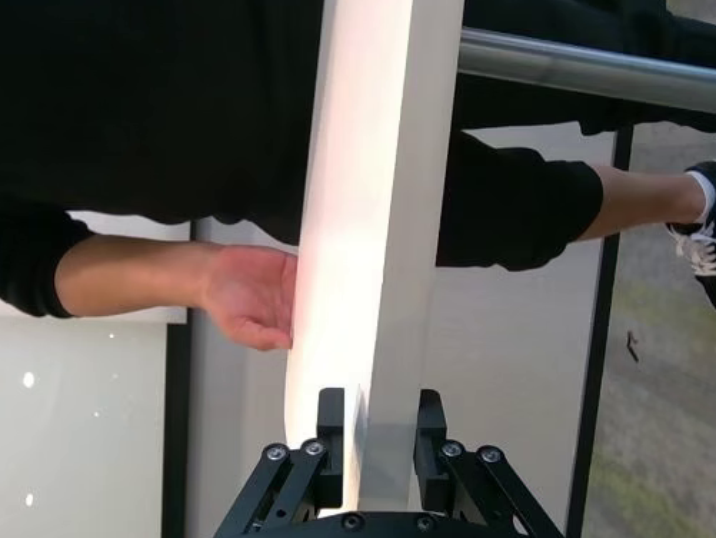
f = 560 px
what is distance of the spot at (x=575, y=534) to the camera
No need to be exact. Use a full sentence.
Measured from the camera, the spot at (x=575, y=534) is 1.5m away.
what depth is the spot at (x=669, y=308) at
No need to be exact. Use a full sentence.
The z-distance from the camera to the spot at (x=669, y=308) is 1.2m.
Range to the spot at (x=709, y=401)? No need to be exact. Use a full sentence.
The range from the camera to the spot at (x=709, y=401) is 1.1m.
Estimate the distance between the camera and the spot at (x=137, y=492). No need to be exact. Use a full sentence.
In this image, the depth of the spot at (x=137, y=492) is roughly 1.3m.
